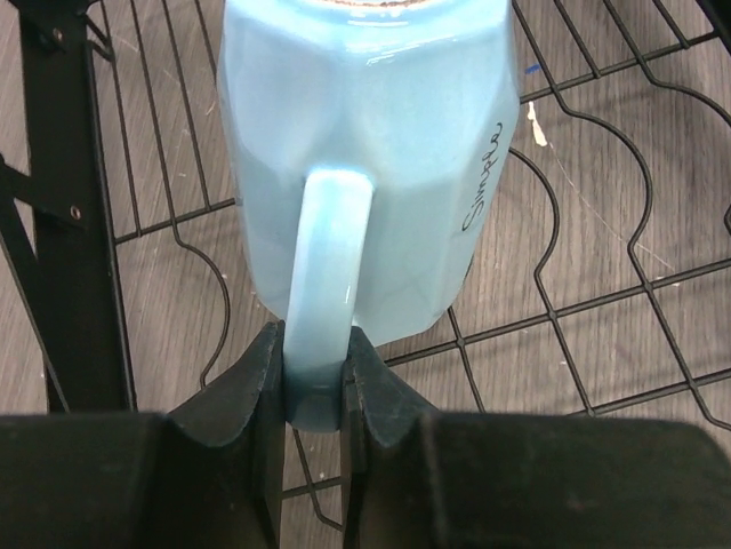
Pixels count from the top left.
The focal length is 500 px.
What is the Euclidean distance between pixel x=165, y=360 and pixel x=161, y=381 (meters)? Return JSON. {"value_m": 0.010}
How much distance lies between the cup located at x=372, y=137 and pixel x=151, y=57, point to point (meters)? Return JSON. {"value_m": 0.216}
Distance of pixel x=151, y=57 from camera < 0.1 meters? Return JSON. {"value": false}
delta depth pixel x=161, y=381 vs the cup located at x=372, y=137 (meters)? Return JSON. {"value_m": 0.122}
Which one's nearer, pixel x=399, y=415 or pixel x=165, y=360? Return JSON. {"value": "pixel x=399, y=415"}
